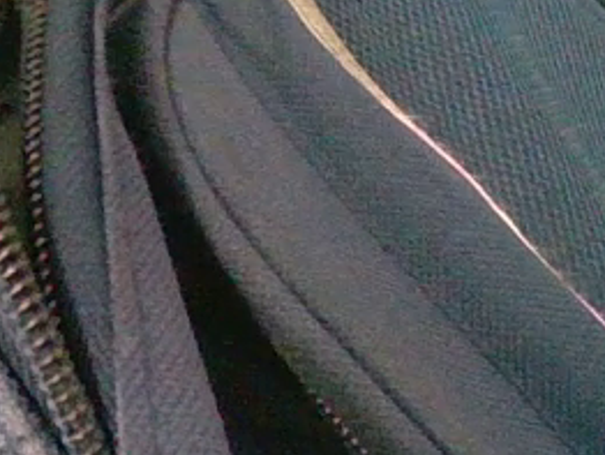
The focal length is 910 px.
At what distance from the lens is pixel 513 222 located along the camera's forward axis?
15.1 cm

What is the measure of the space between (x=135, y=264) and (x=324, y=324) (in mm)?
45

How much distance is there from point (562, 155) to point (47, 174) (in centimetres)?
10.5

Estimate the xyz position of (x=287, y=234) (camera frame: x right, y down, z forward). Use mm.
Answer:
(-2, 1, 127)

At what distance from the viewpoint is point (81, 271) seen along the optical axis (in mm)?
88

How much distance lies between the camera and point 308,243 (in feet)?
0.419

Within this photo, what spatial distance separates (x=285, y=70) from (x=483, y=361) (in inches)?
2.16

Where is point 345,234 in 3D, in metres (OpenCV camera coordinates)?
(0.006, 0.001, 0.134)

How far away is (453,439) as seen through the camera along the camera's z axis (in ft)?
0.395

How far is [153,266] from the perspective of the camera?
8.8cm

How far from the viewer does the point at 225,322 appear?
0.123m

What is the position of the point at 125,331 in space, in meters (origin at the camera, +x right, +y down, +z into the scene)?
(-0.016, 0.009, 0.081)

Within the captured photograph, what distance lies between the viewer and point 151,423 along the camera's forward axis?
0.076 m

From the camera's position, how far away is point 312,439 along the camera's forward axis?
124mm

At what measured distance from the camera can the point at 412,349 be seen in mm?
127

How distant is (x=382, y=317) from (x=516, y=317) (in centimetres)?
2.4
